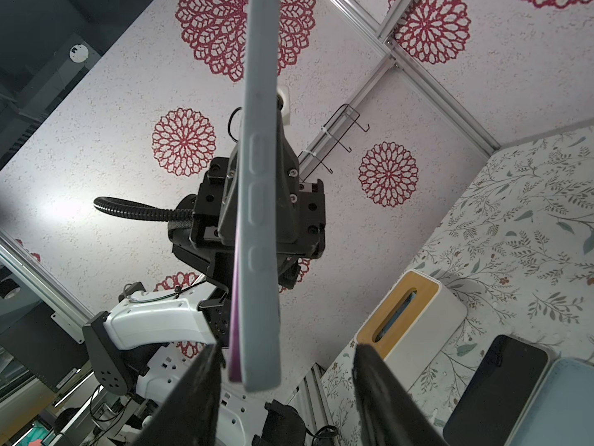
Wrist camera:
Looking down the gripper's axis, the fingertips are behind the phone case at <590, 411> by 93 mm.
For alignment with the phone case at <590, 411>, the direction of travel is right.
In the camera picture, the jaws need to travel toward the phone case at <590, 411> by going down.
